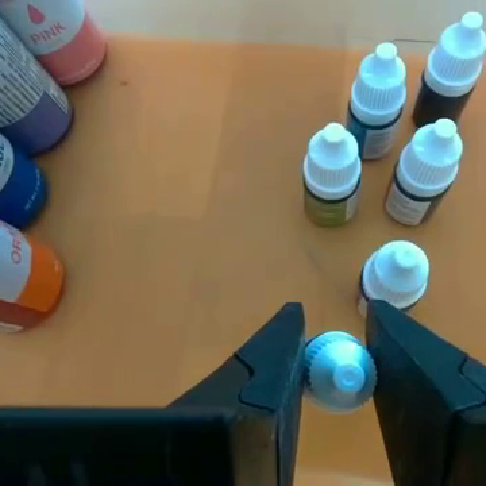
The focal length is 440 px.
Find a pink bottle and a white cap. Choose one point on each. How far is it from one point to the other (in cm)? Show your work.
Pink bottle: pixel (53, 26), depth ≈ 15.8 cm
White cap: pixel (455, 58), depth ≈ 13.2 cm
Gap in the image plane ≈ 13.8 cm
Depth gap = 15.8 - 13.2 = 2.6 cm
Straight-line distance = √(gap in the image plane² + depth gap²) = √(13.8² + 2.6²) = 14.0 cm
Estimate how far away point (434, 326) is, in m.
0.145
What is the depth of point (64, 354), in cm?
14.8
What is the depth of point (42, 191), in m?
0.163
